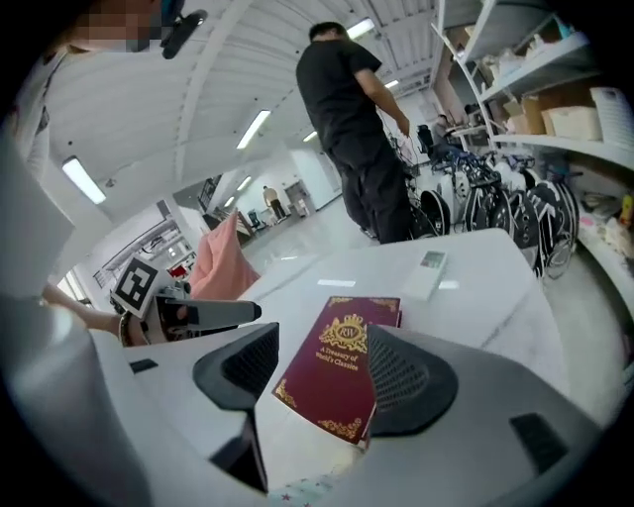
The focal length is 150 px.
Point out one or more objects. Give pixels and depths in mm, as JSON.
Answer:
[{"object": "book", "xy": [341, 376], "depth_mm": 166}]

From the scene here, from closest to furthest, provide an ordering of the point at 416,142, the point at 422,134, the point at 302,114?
the point at 422,134 < the point at 302,114 < the point at 416,142

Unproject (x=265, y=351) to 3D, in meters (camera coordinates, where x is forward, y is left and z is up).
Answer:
(0.078, 0.032, -0.060)

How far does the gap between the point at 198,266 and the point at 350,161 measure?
4.437 ft

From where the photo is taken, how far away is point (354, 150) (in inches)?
24.56

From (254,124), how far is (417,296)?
3.51m

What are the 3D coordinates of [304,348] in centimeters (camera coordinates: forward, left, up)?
(23.0, 2.5, -16.6)

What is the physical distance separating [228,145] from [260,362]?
460.6 cm

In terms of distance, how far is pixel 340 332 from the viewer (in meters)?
0.23

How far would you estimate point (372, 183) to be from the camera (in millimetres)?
694

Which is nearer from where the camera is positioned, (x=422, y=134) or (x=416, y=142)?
(x=422, y=134)

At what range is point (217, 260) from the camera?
73.7cm

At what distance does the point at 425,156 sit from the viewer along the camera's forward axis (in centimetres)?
389.2

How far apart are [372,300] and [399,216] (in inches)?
26.10

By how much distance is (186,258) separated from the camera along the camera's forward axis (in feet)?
8.97

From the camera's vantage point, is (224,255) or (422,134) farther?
(422,134)

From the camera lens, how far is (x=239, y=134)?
2789 mm

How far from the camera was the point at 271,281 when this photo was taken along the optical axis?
67.3 centimetres
